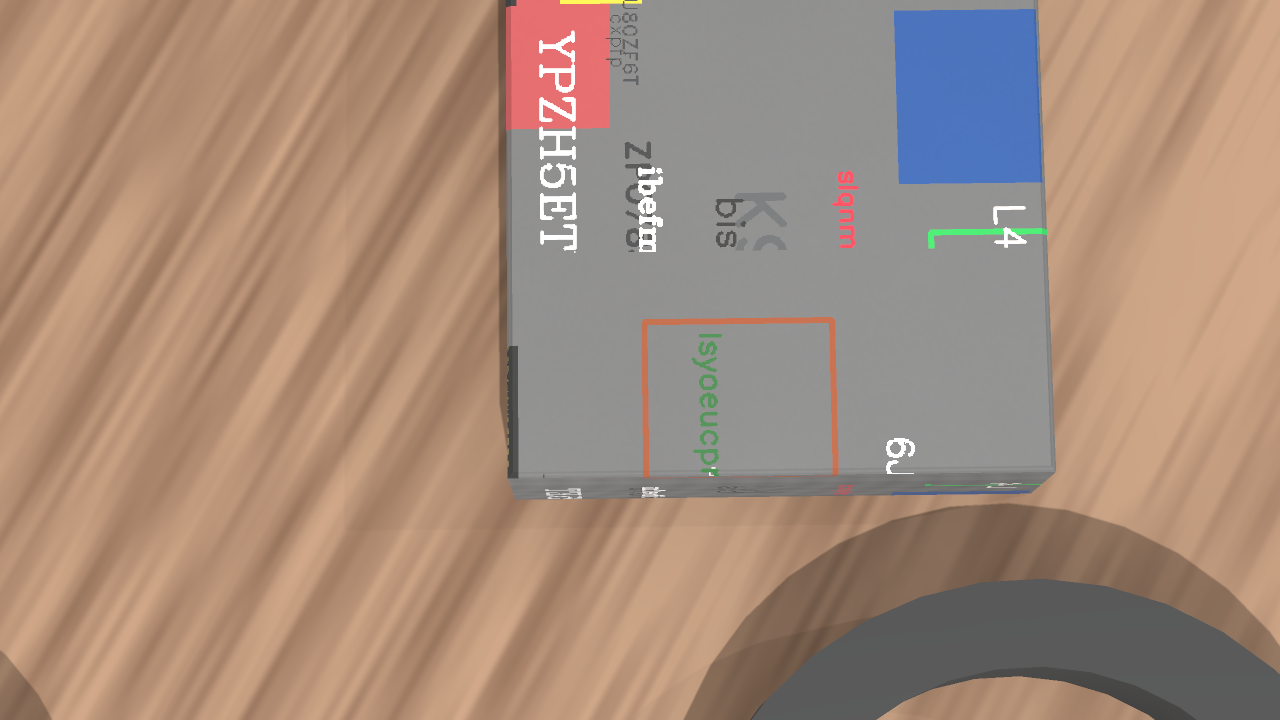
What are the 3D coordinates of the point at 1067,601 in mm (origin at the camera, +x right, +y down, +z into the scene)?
(60, 34, 383)

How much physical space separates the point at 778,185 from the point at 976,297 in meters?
0.032

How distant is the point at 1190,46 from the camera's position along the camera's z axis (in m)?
0.421

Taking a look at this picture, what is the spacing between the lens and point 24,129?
1.375 feet

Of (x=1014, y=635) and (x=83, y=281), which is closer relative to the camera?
(x=1014, y=635)

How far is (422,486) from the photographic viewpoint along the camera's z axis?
1.344 ft

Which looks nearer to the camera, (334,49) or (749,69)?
(749,69)

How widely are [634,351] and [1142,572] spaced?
85mm

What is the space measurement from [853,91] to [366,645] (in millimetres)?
109

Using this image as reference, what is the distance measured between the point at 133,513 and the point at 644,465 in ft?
0.266

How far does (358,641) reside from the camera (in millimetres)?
406

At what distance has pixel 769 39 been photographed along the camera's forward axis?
1.292ft

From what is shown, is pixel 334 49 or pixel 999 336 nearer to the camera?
pixel 999 336

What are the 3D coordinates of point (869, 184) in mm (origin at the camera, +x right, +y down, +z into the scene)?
(33, -25, 390)

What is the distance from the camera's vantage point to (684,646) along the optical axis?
406 millimetres

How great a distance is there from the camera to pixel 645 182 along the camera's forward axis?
390mm

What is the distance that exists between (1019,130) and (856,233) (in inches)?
1.10

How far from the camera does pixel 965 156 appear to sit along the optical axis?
391 mm

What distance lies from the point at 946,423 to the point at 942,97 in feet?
0.156

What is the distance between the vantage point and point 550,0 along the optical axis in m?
0.395

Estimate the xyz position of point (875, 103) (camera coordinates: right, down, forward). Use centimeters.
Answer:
(3.4, -3.7, 39.2)
